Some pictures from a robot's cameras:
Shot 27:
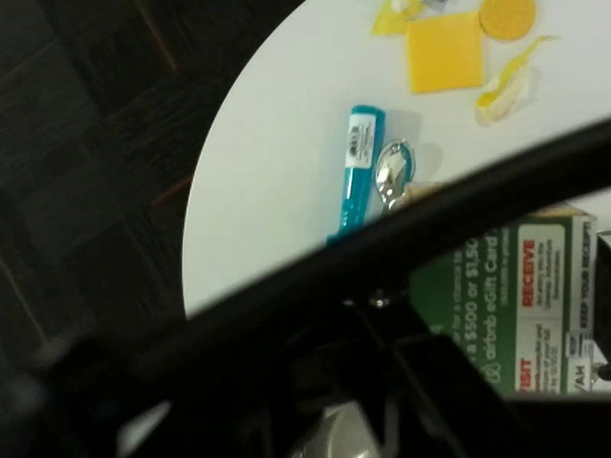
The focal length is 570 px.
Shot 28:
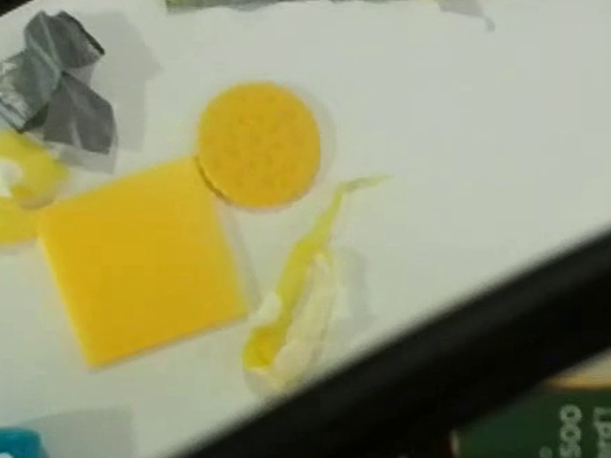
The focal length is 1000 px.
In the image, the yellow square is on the left.
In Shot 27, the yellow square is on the right.
